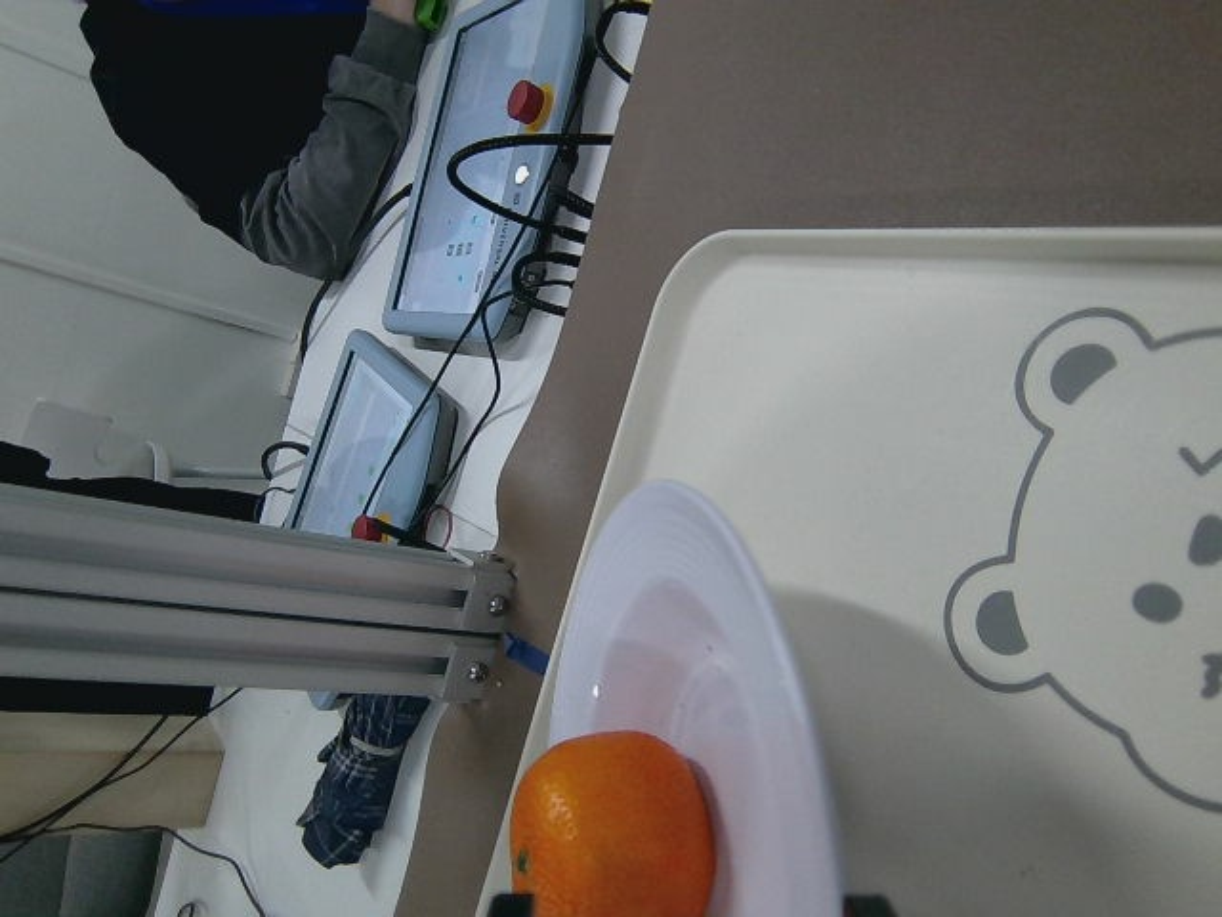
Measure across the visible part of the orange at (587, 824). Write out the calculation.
Real span ≈ 4.6 cm
Opposite edges: (510, 824), (711, 824)
Span in the image = 711 - 510 = 201 px
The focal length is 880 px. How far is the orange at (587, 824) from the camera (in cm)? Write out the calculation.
Distance from the camera = focal length × real span / span in the image = 880 × 4.6 / 201 = 20.1 cm
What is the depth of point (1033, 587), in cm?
23.2
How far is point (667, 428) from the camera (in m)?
0.358
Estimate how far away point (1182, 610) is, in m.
0.204
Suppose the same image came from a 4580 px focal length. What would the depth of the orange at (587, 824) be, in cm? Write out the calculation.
Distance from the camera = focal length × real span / span in the image = 4580 × 4.6 / 201 = 104.8 cm
